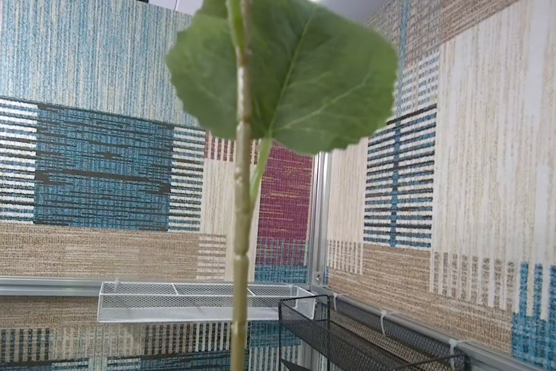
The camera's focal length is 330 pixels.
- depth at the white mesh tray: 25 in
